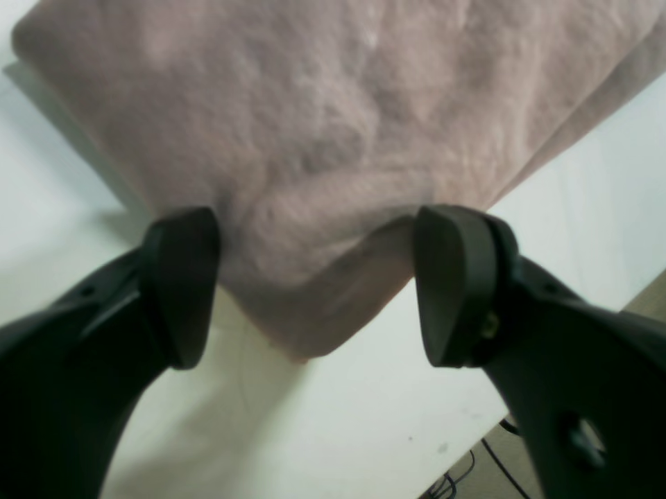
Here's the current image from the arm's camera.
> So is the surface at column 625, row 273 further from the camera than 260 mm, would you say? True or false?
False
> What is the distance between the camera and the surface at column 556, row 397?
68 mm
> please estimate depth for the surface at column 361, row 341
149 mm
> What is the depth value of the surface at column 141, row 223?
125 mm
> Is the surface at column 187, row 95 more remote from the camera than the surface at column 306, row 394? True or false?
False
